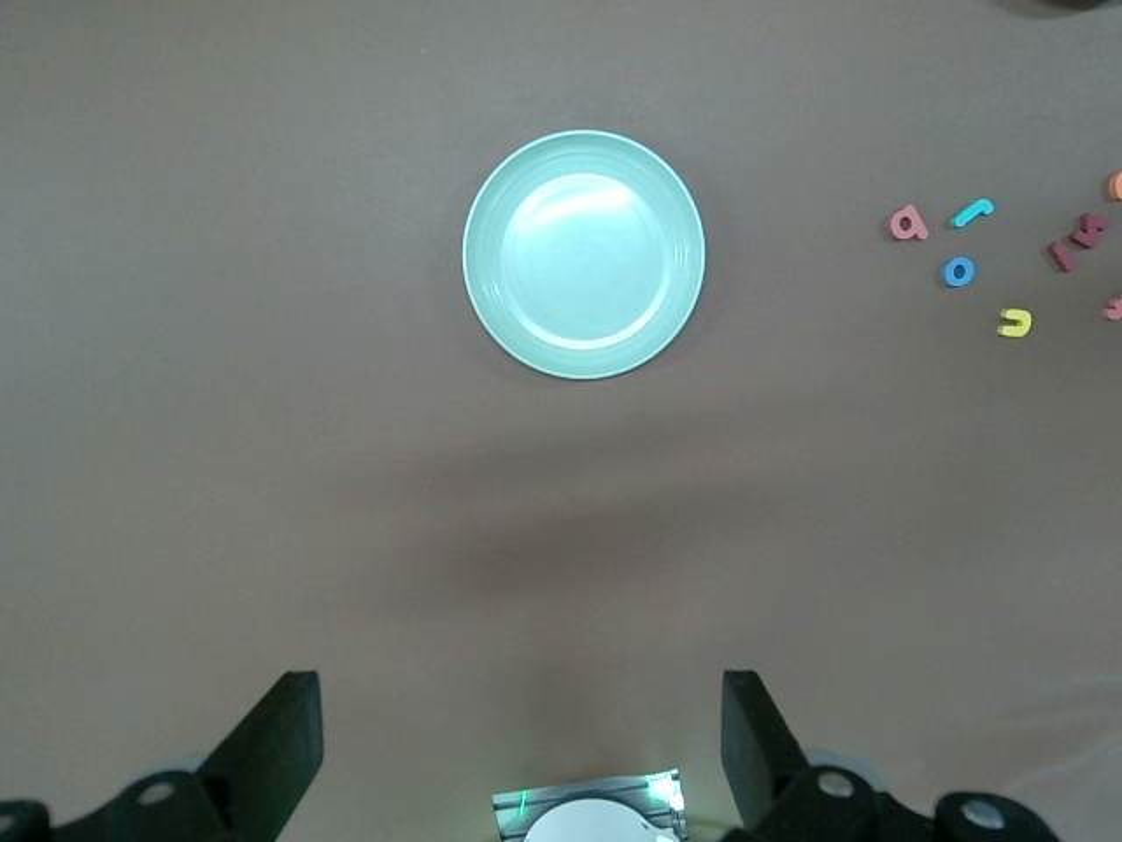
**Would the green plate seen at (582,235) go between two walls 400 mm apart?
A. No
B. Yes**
B

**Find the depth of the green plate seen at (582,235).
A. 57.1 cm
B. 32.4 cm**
A

